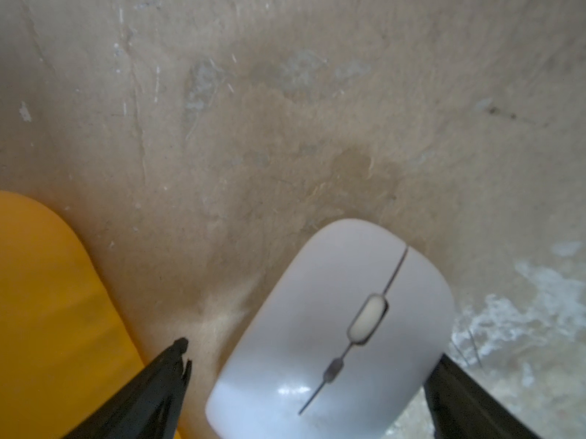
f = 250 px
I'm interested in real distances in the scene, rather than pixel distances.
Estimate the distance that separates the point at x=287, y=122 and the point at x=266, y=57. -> ~2.2 cm
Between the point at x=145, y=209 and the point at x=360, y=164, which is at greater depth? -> the point at x=145, y=209
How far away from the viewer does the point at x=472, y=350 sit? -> ~9.2 cm
